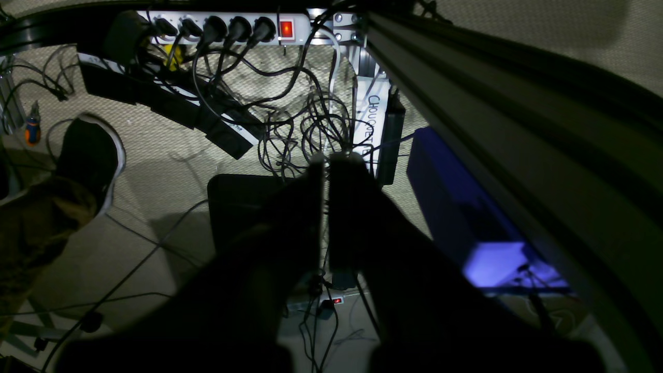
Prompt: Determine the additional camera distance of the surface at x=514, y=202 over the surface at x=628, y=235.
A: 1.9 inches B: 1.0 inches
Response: A

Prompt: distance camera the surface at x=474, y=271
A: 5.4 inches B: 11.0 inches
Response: A

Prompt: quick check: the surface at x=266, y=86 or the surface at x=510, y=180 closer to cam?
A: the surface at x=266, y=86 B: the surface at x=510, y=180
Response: B

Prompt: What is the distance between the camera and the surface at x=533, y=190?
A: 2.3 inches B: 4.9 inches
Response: B

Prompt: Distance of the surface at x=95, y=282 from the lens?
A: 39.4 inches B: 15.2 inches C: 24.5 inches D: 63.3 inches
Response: A

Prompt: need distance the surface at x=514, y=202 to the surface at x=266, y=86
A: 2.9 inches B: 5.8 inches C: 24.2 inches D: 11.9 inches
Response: C

